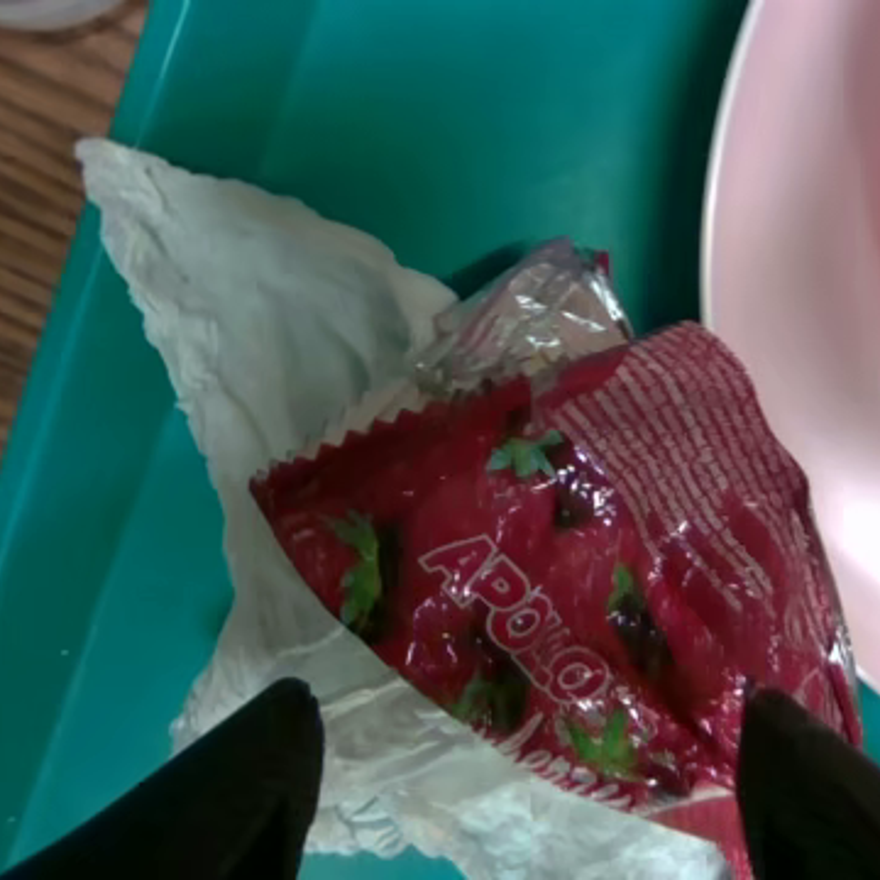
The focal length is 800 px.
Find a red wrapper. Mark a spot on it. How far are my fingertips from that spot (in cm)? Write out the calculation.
Where the fingertips would meet: pixel (524, 724), depth ≈ 9.5 cm
Red wrapper: pixel (556, 539), depth ≈ 9.4 cm
Ahead = object depth - fingertip depth = 9.4 - 9.5 = -0.1 cm
Right of the fingertips ≈ 0.4 cm
Down from the fingertips ≈ -2.2 cm
Straight-line distance = √(ahead² + right² + down²) = √((-0.1)² + 0.4² + (-2.2)²) = 2.2 cm
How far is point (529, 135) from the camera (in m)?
0.126
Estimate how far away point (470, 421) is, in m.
0.091
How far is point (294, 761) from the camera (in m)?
0.086
